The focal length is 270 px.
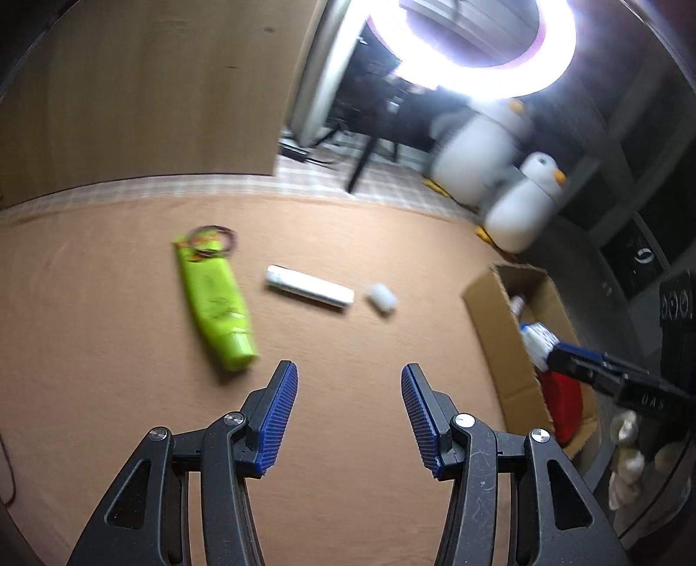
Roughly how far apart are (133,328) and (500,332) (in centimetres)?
37.6

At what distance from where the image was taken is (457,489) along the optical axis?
2.04 inches

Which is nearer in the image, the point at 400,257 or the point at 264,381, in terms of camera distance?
the point at 264,381

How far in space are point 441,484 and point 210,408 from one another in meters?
0.214

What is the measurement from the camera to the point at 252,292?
24.0cm

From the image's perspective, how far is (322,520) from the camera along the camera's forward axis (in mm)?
153

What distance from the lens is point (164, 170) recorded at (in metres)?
0.274

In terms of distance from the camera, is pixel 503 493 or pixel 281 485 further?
pixel 503 493

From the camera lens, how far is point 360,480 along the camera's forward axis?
18.1 cm

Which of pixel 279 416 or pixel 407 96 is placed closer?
pixel 279 416

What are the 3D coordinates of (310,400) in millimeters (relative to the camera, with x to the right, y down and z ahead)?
(-32, 84, 206)

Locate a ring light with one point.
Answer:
(473, 47)

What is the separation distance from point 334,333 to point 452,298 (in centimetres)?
17.1

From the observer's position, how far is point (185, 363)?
0.184 meters

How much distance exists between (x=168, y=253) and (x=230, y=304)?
0.330ft

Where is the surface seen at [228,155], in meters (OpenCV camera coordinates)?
(-0.164, -0.190, 0.298)

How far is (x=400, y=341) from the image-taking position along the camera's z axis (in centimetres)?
26.7

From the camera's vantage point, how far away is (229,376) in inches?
7.61
